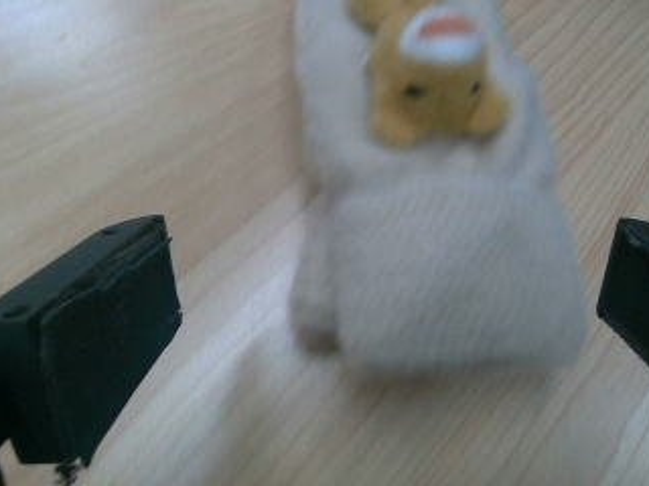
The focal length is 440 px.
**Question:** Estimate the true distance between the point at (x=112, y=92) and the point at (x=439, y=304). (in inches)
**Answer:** 6.2

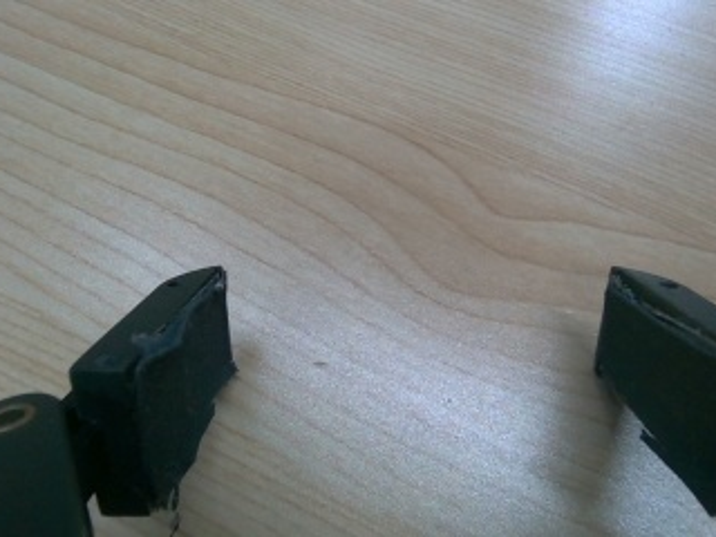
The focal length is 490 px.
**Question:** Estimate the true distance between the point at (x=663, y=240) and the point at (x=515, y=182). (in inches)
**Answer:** 1.5

